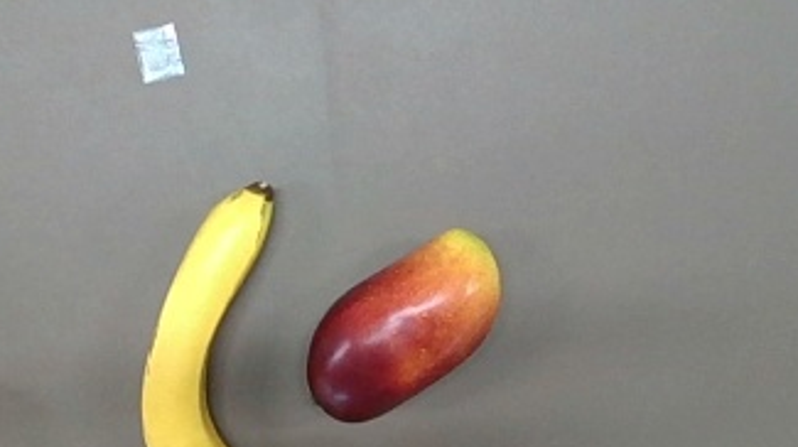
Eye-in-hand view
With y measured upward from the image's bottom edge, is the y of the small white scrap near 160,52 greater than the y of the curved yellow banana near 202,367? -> yes
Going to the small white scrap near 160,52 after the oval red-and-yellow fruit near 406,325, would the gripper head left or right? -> left
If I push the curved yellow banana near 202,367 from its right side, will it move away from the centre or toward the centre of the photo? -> away from the centre
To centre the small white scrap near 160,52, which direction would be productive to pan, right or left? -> left
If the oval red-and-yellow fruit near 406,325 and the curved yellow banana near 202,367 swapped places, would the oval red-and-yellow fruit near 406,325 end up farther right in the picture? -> no
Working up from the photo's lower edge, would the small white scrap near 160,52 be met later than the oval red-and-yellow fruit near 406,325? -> yes
